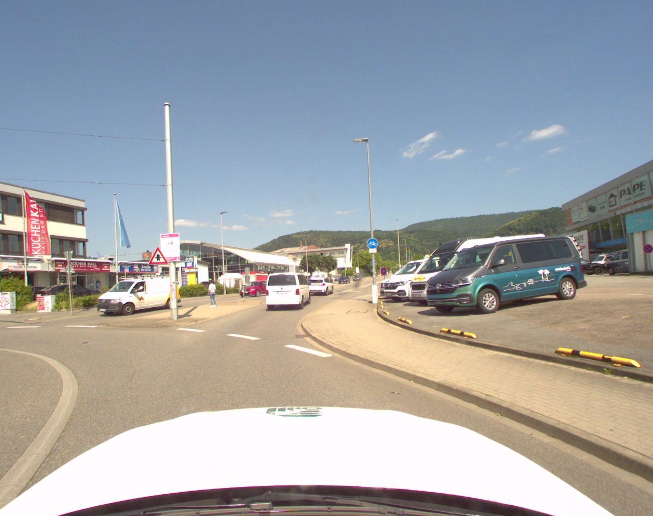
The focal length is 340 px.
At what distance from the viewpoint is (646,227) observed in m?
25.6

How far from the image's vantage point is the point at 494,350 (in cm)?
632

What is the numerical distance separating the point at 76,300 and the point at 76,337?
1205cm

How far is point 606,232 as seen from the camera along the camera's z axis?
57503mm

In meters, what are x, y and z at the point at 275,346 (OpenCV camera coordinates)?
(-1.28, 2.11, 8.07)

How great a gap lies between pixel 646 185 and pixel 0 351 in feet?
173

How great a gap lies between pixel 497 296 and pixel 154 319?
13475 millimetres

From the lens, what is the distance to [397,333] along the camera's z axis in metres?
8.61

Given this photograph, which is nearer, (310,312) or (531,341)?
(531,341)

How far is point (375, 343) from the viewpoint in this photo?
7.57 metres

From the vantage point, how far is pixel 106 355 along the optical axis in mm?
7124

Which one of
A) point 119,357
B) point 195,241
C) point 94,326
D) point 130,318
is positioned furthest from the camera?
point 195,241

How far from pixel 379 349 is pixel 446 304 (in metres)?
3.99

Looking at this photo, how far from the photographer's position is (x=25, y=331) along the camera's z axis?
487 inches

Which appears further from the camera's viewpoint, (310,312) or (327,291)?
(327,291)

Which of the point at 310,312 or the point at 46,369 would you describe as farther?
the point at 310,312

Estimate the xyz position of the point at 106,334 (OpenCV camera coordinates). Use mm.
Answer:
(-7799, 2648, 11130)

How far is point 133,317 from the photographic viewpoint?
54.9 feet

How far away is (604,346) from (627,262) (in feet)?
101

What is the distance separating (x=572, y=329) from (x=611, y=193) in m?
49.8

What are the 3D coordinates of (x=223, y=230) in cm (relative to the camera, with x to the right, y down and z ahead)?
(-1182, -299, 3750)

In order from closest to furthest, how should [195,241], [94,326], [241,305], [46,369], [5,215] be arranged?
[46,369]
[94,326]
[241,305]
[5,215]
[195,241]

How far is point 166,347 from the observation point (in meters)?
8.12
